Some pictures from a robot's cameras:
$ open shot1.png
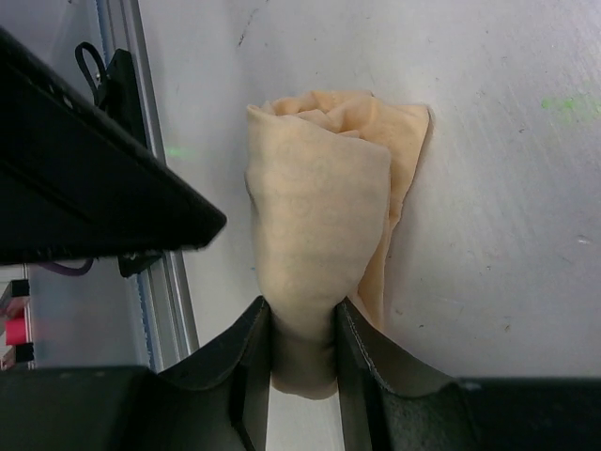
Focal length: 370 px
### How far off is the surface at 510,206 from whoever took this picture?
11.9 cm

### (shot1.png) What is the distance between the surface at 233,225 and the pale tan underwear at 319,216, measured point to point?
11.7 cm

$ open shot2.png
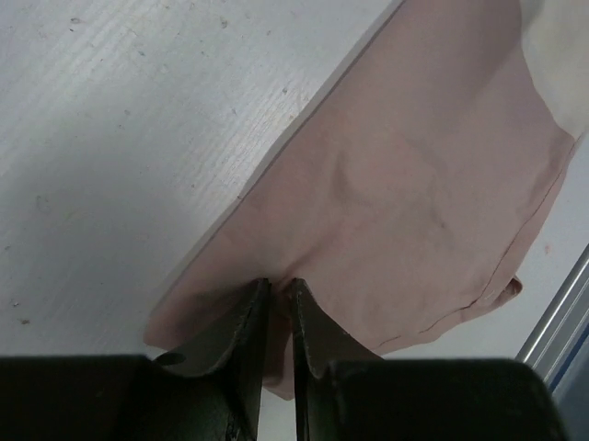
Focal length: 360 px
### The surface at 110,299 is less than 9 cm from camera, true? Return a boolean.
false

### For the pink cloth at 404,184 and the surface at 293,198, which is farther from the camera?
the pink cloth at 404,184

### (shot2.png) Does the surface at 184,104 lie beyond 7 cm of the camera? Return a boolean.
true

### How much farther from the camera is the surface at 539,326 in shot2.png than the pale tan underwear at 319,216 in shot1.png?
14.8 cm

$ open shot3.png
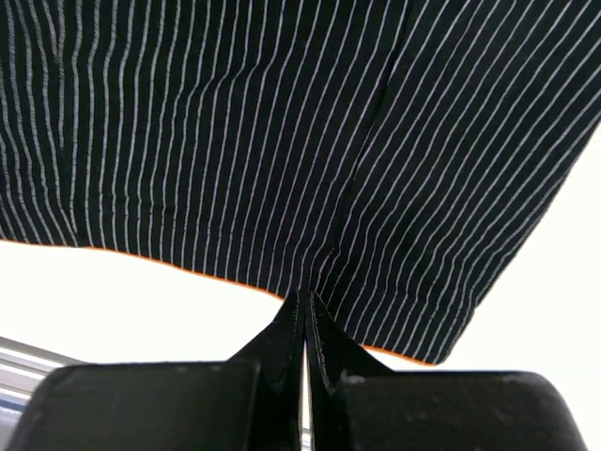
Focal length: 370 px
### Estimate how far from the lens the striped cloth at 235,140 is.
13.8 cm

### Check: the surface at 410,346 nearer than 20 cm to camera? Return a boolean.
true

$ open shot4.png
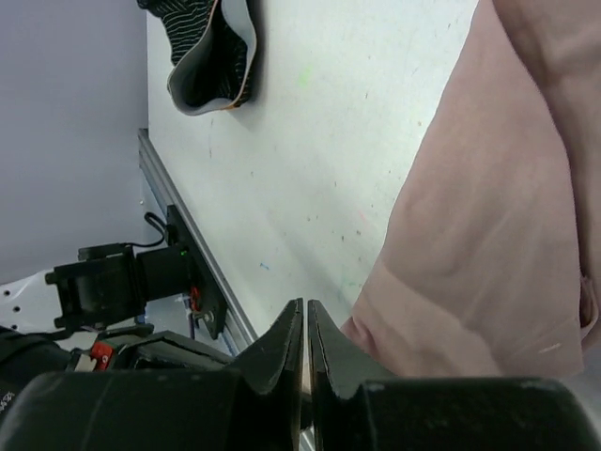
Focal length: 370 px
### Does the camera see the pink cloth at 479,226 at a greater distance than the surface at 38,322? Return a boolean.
false

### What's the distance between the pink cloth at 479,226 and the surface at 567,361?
5.5 cm

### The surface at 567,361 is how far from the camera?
12.6 cm

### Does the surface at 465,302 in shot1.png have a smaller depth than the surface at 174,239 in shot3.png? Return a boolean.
true

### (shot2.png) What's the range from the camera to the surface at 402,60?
15.2 cm

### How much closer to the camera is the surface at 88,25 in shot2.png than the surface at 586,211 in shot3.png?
4.5 cm

